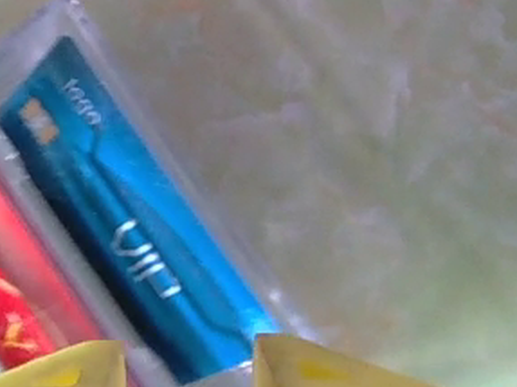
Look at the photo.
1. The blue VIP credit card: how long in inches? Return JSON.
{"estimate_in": 3.2}
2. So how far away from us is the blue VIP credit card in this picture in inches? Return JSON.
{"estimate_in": 6.4}
